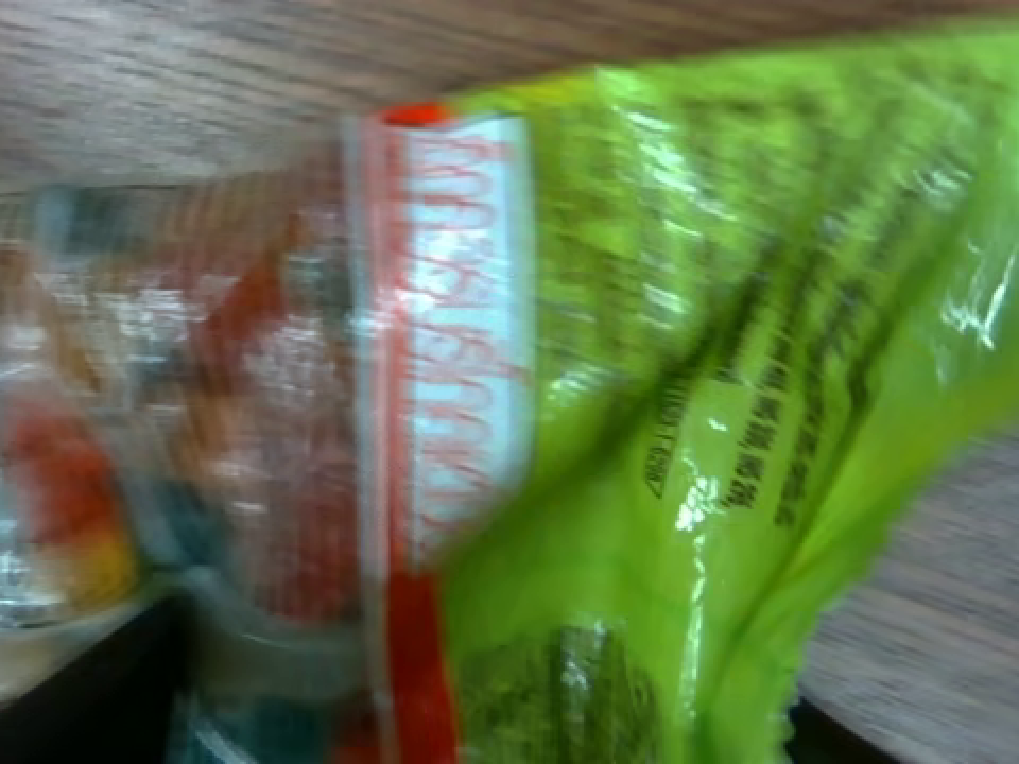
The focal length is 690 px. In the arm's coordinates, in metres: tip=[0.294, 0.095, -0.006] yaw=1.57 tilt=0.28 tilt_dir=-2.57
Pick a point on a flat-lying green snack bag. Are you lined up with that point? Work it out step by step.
Flat-lying green snack bag: at (803, 274)
Where the gripper would land: (416, 632)
Gap right in the picture ≈ 0.045 m
Gap up in the picture ≈ 0.050 m
Picture right, in the arm's axes = (cos(yaw), sin(yaw)) = (cos(1.57), sin(1.57)) = (0.001, 1.000)
Picture up, in the arm's axes = (-sin(yaw), cos(yaw)) = (-1.000, 0.001)
Move = gap right * picture right + gap up * picture up = 0.045 * (0.001, 1.000) + 0.050 * (-1.000, 0.001) = (-0.050, 0.045) m
Target = tip + move = (0.294, 0.095) + (-0.050, 0.045) = (0.244, 0.140) m
Distance to move = sqrt((-0.050)^2 + 0.045^2) = 0.067 m
Lined up (within 0.02 m)? 0.067 >= 0.02, so no
